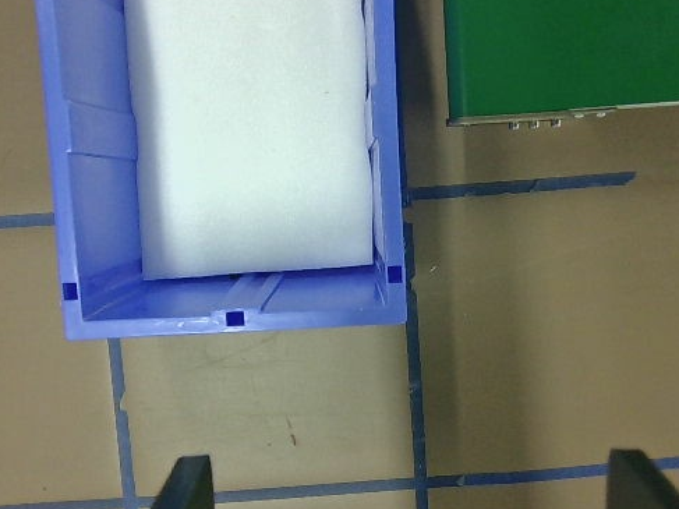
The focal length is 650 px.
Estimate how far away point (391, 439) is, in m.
0.535
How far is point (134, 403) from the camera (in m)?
0.532
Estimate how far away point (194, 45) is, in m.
0.469
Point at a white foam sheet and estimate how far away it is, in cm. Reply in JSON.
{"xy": [247, 55], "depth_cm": 47.0}
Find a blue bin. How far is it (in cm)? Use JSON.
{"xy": [110, 301], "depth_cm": 42.0}
